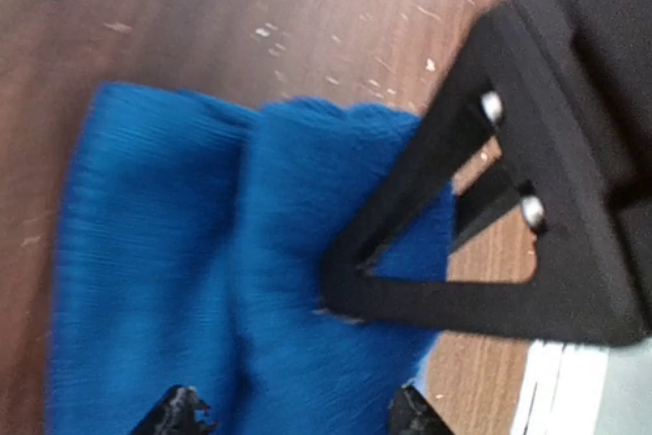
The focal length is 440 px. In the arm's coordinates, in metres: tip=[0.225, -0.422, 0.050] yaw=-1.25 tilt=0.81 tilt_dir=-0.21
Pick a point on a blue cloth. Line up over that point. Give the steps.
Blue cloth: pixel (204, 207)
Where the gripper would land: (247, 387)
Gap right in the image ≈ -0.013 m
Gap up in the image ≈ 0.053 m
Image right, in the arm's axes = (cos(yaw), sin(yaw)) = (cos(-1.25), sin(-1.25)) = (0.315, -0.949)
Image up, in the arm's axes = (-sin(yaw), cos(yaw)) = (0.949, 0.315)
Move = gap right · image right + gap up · image up = -0.013 · (0.315, -0.949) + 0.053 · (0.949, 0.315) = (0.046, 0.029) m
New position = tip + move = (0.225, -0.422) + (0.046, 0.029) = (0.271, -0.393) m
Distance to move = √(0.046² + 0.029²) = 0.054 m
Lined up to begin with (within 0.02 m)? 0.054 ≥ 0.02, so no
